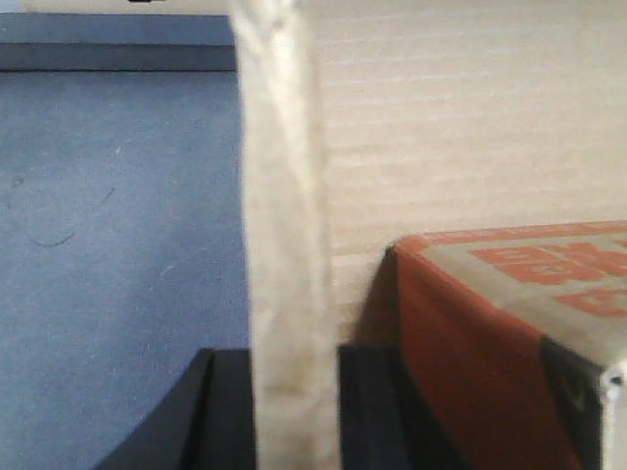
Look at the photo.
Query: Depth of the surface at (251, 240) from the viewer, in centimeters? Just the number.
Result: 7.7
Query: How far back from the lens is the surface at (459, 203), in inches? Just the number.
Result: 9.9
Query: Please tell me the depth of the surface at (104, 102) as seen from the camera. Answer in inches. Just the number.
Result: 30.5
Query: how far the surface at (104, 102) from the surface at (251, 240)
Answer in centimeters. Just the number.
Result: 75.9
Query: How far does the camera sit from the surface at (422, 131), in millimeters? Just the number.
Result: 245
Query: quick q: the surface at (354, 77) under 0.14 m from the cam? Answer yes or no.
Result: no
